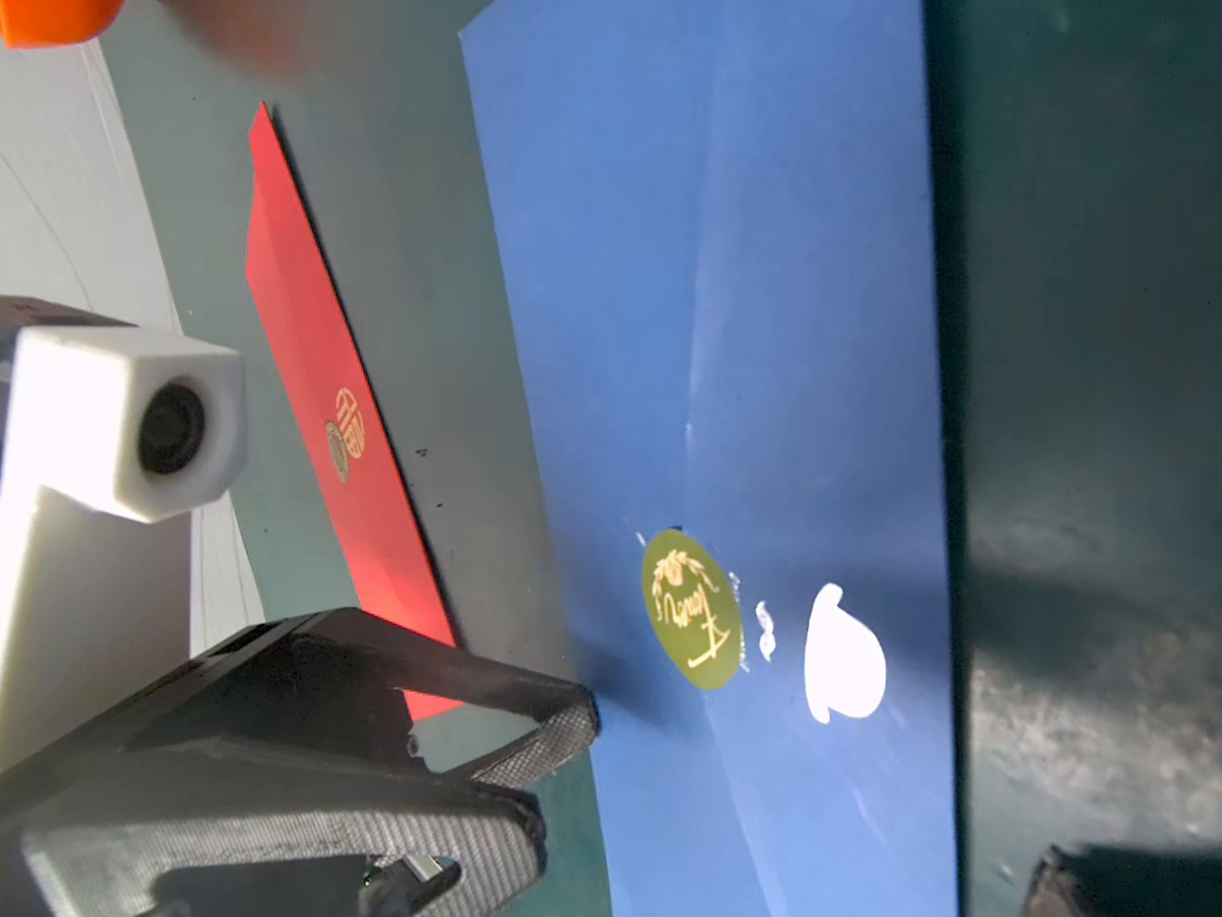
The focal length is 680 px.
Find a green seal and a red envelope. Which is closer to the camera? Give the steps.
Green seal: pixel (686, 586), depth ≈ 13.7 cm
Red envelope: pixel (301, 315), depth ≈ 28.0 cm
Depths: 13.7 < 28.0
Closer to the camera: green seal
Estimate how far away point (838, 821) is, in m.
0.12
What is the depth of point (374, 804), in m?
0.12
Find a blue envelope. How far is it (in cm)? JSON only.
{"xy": [700, 87], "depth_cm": 10.5}
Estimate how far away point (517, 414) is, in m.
0.17
